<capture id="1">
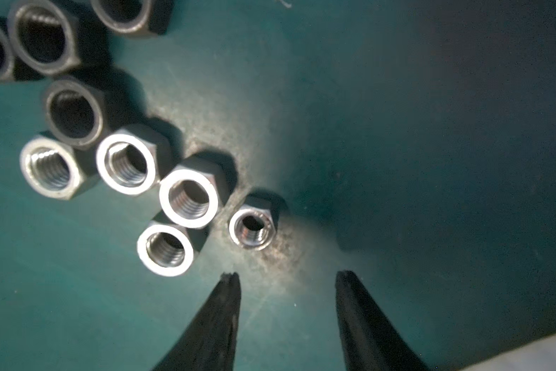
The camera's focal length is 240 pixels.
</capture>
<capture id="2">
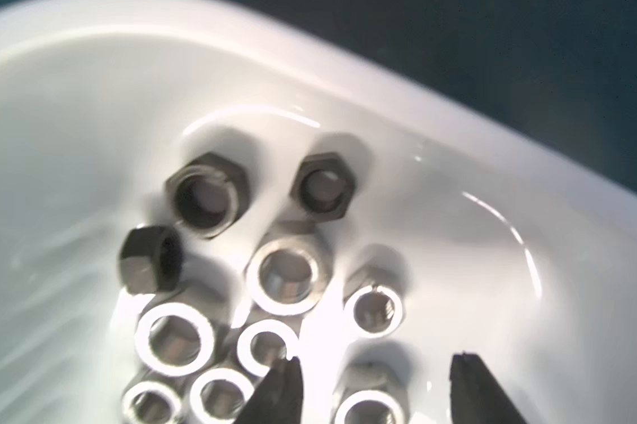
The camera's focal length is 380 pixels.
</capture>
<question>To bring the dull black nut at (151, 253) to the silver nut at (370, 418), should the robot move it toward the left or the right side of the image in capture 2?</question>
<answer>Right</answer>
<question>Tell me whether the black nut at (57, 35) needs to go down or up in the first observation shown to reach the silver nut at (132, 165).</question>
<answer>Down</answer>
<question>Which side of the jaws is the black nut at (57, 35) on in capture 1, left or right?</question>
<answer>Left</answer>
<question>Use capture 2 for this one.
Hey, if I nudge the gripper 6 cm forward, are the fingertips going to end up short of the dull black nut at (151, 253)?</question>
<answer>No</answer>
